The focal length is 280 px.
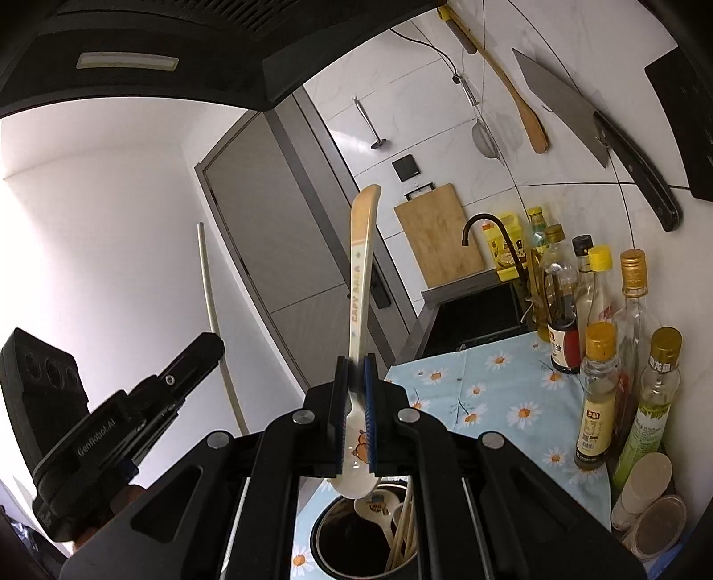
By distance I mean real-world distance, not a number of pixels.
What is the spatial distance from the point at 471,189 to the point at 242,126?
48.08 inches

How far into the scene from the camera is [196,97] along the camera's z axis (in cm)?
30.9

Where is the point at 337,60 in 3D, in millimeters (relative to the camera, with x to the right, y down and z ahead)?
(-76, -1065, 897)

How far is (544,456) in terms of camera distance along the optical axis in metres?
0.260

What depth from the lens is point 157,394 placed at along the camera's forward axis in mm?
104

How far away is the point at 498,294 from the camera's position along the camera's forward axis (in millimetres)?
881

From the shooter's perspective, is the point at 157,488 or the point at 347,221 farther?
the point at 347,221

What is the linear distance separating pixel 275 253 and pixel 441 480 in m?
1.483

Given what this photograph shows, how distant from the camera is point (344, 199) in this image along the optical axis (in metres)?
1.165

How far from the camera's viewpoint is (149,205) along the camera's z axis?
3.879ft

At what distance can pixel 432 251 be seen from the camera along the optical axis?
1.056 metres

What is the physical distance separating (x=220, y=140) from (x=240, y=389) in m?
1.471

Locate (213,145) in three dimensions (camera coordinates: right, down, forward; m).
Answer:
(-0.852, -0.917, 1.321)

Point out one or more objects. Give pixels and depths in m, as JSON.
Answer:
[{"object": "daisy tablecloth", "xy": [504, 402], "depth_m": 0.411}, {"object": "cartoon-printed spoon", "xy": [362, 286], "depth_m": 0.117}]

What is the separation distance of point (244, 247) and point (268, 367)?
75.6cm

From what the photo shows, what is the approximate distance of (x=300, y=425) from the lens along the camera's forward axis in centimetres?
7.4

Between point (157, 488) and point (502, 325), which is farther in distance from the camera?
point (502, 325)

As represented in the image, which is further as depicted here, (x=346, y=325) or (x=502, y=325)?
(x=346, y=325)
